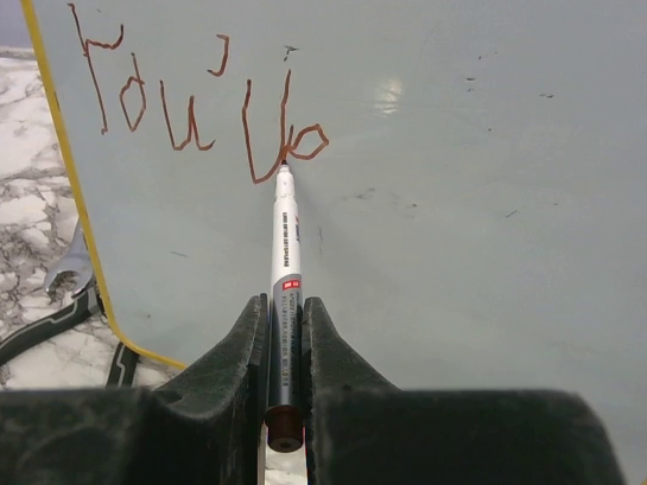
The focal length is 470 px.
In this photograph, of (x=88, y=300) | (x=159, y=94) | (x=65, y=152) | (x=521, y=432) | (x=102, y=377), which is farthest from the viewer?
(x=88, y=300)

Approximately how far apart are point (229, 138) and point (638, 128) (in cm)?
15.7

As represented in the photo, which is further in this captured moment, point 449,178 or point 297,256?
point 449,178

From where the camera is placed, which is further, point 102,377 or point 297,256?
point 102,377

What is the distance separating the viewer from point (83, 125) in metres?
0.23

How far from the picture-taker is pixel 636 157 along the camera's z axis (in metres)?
0.16

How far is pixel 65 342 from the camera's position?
0.36 metres

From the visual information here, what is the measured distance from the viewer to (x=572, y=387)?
22.4cm

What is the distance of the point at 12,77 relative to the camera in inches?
23.50

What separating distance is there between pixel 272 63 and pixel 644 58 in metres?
0.13

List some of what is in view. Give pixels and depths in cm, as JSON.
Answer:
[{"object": "white marker", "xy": [286, 240], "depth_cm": 16.3}]

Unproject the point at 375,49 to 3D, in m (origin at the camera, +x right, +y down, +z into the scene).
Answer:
(0.019, -0.070, 0.169)

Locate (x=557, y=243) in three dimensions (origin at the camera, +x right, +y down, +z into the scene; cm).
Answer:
(9.3, 0.1, 18.7)

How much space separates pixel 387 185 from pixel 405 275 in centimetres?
4.7

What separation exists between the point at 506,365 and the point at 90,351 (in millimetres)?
304

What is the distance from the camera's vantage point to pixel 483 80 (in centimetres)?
16.3

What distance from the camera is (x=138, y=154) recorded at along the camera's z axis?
0.769ft

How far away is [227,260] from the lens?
0.26 metres
